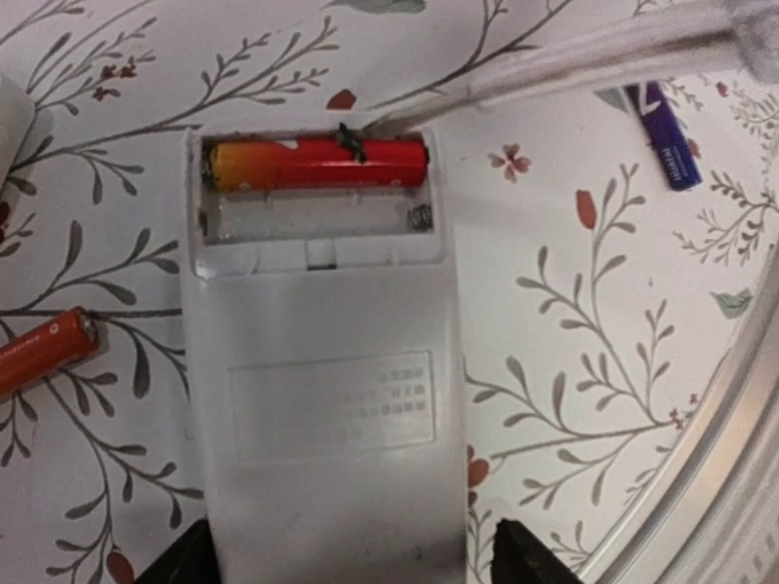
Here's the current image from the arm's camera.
the 3d offset from hand to the purple battery at column 670, row 142 in hand frame
(in centimeters) Roughly is fine.
Answer:
Go 9 centimeters to the right, 9 centimeters up and 6 centimeters forward.
